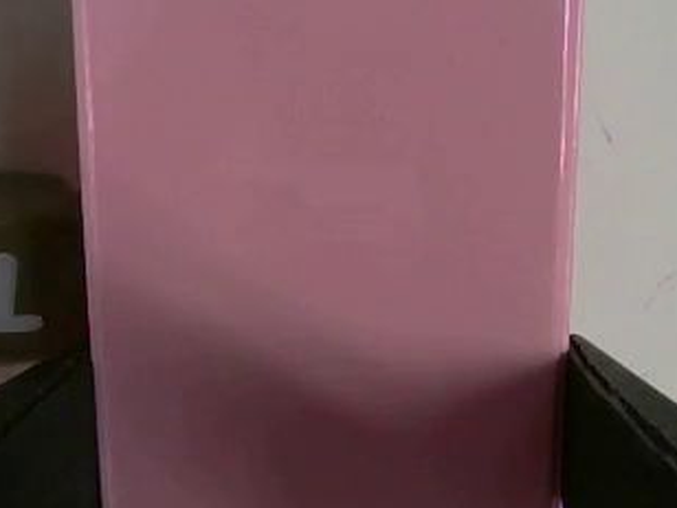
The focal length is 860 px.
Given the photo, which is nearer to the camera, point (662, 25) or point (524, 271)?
point (524, 271)

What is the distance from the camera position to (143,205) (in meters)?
0.12

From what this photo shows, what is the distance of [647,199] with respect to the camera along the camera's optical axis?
0.32 meters

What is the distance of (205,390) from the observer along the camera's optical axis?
12.5 centimetres

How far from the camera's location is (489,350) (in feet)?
0.41

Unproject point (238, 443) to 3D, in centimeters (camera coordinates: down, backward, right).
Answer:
(2.8, -12.7, -1.5)

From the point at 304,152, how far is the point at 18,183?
0.264ft

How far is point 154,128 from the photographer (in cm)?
11.8

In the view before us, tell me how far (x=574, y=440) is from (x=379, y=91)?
60 millimetres

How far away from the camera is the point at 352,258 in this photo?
12.2 centimetres

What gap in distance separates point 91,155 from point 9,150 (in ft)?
0.23

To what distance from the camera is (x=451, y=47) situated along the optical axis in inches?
4.59

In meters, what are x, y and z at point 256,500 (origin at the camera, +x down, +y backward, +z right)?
(0.037, -0.128, -0.012)

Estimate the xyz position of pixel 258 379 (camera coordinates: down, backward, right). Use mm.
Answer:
(18, -125, -11)

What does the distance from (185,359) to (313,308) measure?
0.02m

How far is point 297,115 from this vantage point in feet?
0.39

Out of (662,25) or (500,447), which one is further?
(662,25)

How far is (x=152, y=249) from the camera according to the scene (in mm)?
121

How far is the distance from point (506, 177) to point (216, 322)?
46mm

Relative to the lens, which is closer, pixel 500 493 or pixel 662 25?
pixel 500 493

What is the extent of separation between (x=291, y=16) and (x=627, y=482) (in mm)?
74
